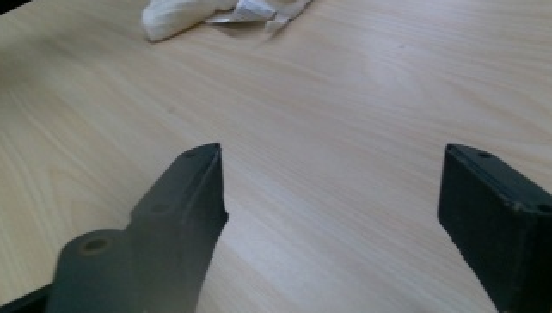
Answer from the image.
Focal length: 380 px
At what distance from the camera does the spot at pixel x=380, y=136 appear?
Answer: 19.5 centimetres
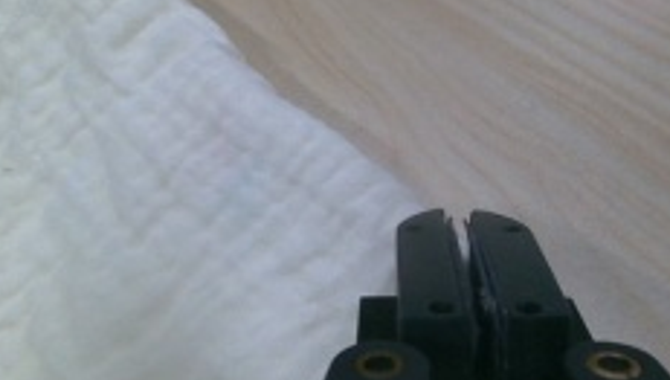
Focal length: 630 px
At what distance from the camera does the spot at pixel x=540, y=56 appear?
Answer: 13.5 centimetres
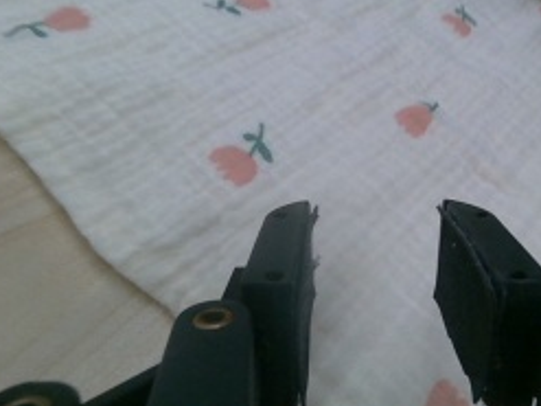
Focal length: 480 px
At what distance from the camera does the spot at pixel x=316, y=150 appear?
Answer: 17.6 centimetres
